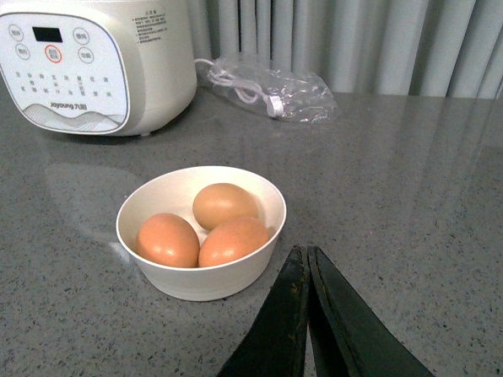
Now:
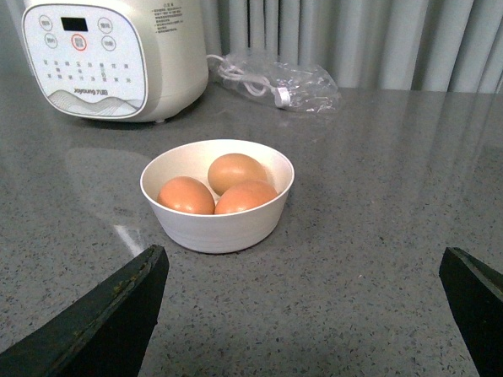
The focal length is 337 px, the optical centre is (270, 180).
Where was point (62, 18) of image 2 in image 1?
[34, 28]
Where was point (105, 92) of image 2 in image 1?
[84, 106]
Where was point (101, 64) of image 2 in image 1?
[79, 77]
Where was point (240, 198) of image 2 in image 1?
[226, 244]
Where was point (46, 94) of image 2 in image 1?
[21, 108]
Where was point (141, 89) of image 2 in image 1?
[123, 104]
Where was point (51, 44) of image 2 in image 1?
[23, 55]
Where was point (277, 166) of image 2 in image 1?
[268, 199]
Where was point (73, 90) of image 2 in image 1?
[50, 104]
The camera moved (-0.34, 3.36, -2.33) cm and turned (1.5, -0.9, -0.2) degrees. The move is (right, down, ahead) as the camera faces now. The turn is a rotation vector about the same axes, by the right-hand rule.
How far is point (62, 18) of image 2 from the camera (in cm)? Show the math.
In image 1: (34, 28)
Lens distortion: small
Corrected for the turn = (34, 28) rotated by (-1.5, 0.9, 0.2) degrees = (45, 39)
Disparity in y = 39 − 18 = 21 px
Pixels from centre = 39 − 180 = -141 px
Depth = (focal length × move down − pixels from centre × move ahead) / disparity = (337 × 3.36 − (-141) × (-2.33)) / 21 = (1132.32 − 328.53) / 21 = 803.79 / 21 = 38.3 cm
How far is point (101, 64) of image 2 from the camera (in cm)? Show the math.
In image 1: (79, 77)
Lens distortion: small
Corrected for the turn = (79, 77) rotated by (-1.5, 0.9, 0.2) degrees = (88, 87)
Disparity in y = 87 − 64 = 23 px
Pixels from centre = 87 − 180 = -93 px
Depth = (focal length × move down − pixels from centre × move ahead) / disparity = (337 × 3.36 − (-93) × (-2.33)) / 23 = (1132.32 − 216.69) / 23 = 915.63 / 23 = 39.8 cm
